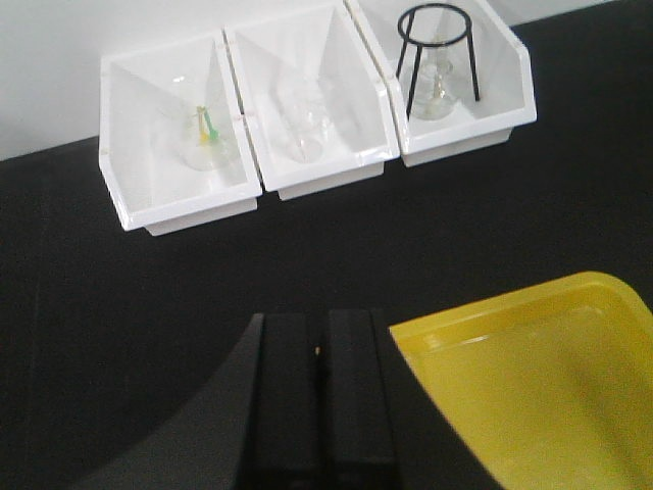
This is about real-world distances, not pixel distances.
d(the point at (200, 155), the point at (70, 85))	18.7 cm
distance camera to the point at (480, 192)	58.0 cm
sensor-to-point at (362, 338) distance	10.8 cm
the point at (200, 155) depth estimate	65.3 cm
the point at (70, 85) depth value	64.8 cm
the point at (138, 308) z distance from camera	55.1 cm
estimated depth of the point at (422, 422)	8.0 cm
